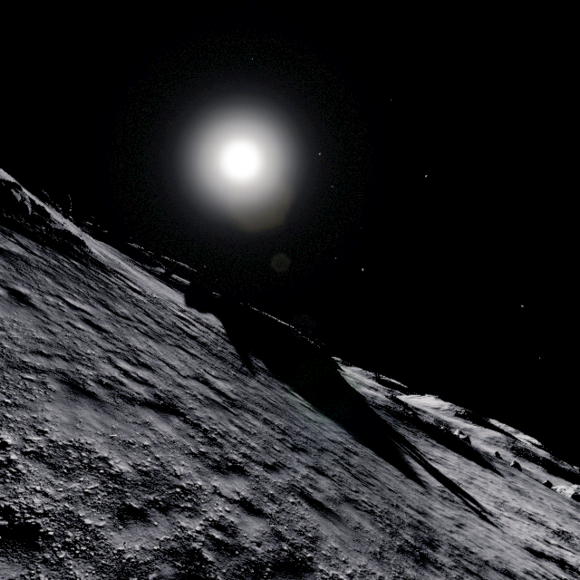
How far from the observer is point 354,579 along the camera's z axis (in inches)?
210

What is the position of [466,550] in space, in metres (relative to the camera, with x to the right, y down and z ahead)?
(5.97, 8.83, 9.83)

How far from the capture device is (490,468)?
140 feet

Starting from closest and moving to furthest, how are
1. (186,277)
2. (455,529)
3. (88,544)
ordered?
(88,544)
(455,529)
(186,277)

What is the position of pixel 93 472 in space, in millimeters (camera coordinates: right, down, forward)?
(-2833, 2637, 4188)

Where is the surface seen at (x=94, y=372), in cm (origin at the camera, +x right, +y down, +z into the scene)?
(-451, 189, 669)

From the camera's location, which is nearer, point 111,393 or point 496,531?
point 111,393

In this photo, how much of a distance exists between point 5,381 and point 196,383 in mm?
5409

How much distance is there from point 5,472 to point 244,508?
3.68m

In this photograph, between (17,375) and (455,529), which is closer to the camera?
(17,375)

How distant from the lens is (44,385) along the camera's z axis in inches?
208

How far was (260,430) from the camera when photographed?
30.5 ft

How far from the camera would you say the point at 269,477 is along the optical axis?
694 cm

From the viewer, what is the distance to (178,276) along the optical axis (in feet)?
150

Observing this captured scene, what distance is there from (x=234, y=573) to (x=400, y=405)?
60.3 m

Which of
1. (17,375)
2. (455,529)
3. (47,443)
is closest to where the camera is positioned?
(47,443)

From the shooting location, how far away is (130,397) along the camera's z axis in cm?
660

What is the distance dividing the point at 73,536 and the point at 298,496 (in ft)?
16.3

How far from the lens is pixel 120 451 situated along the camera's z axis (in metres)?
4.88

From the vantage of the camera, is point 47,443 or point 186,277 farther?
point 186,277

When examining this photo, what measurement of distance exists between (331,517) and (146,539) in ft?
15.6

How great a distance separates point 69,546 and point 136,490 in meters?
1.21

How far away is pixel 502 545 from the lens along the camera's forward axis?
41.2 ft
